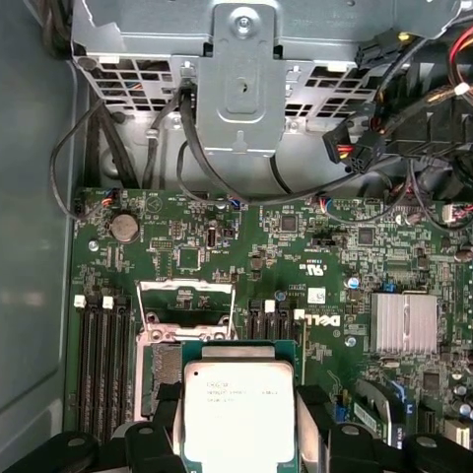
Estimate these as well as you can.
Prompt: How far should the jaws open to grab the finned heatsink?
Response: Best guess: 4.6 cm.

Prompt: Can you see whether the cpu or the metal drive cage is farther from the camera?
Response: The metal drive cage lies farther out.

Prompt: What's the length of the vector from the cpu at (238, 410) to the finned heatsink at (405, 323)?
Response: 19.5 cm

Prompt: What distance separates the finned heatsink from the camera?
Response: Somewhere near 28.2 cm.

